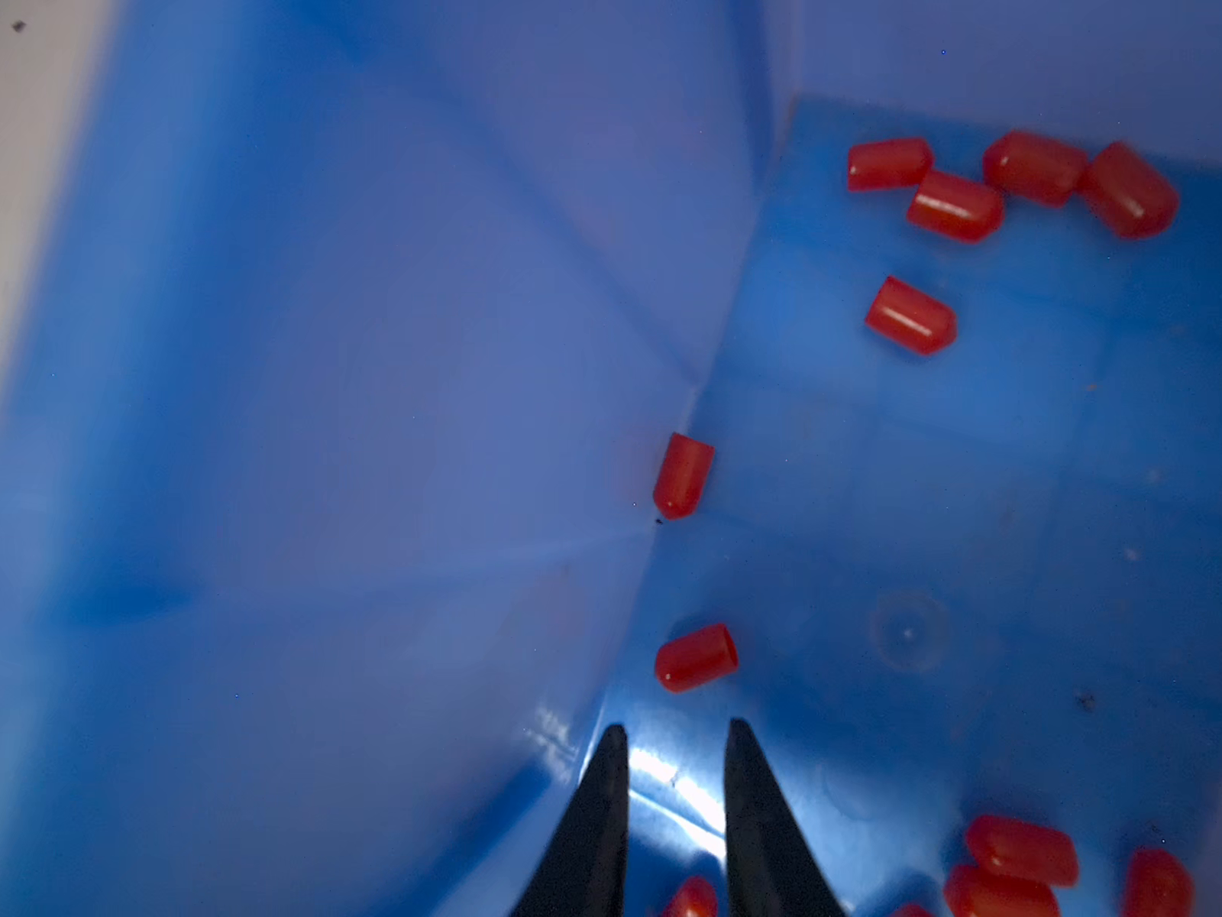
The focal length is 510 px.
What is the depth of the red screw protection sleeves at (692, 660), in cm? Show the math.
Actual size ≈ 2.0 cm
Edges: (655, 675), (734, 644)
Apparent size = √((734 − 655)² + (675 − 644)²) = 85 px
Depth = focal length × actual size / apparent size = 510 × 2.0 / 85 = 12.0 cm
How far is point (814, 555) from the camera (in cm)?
12.2
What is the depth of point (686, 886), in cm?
12.1
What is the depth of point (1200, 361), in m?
0.104
